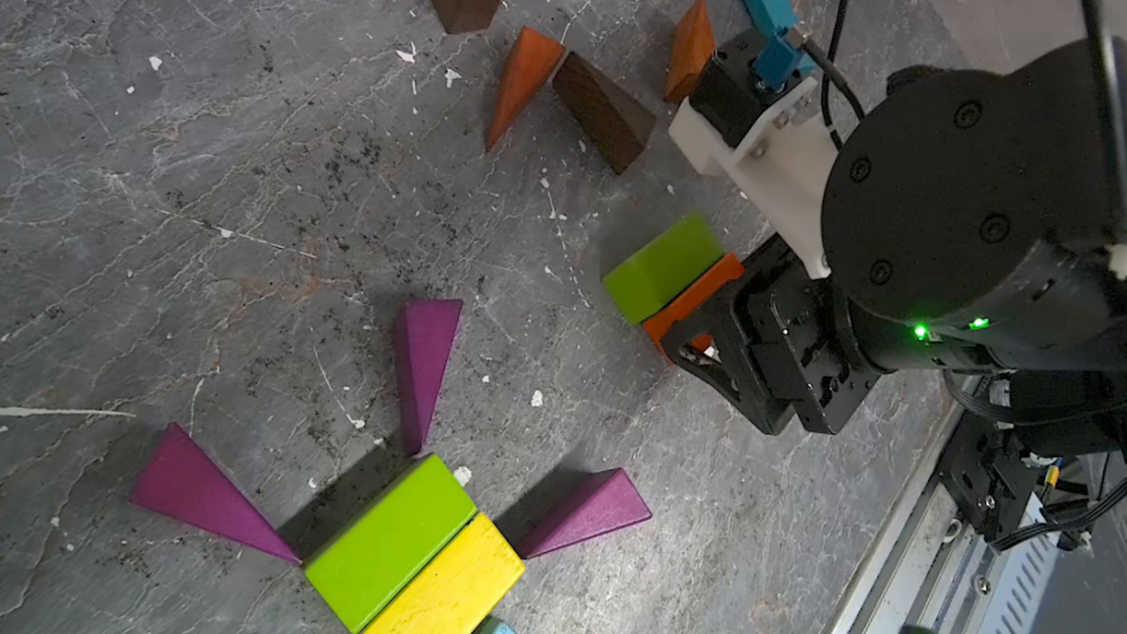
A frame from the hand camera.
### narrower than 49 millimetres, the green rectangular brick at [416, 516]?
yep

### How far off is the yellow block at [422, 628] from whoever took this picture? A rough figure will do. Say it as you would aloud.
two hundred twenty-seven millimetres

